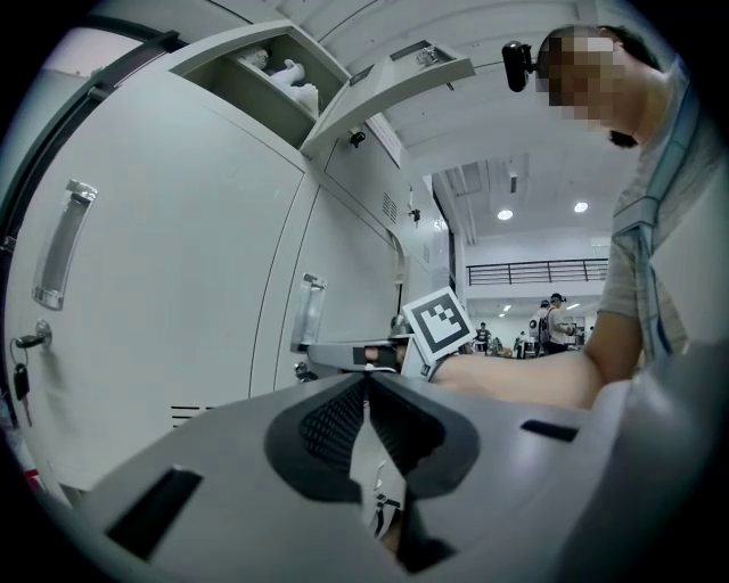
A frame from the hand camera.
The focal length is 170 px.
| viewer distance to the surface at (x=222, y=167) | 135 mm |
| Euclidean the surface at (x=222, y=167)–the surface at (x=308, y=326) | 226 mm |
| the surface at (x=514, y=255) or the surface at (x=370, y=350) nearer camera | the surface at (x=370, y=350) |
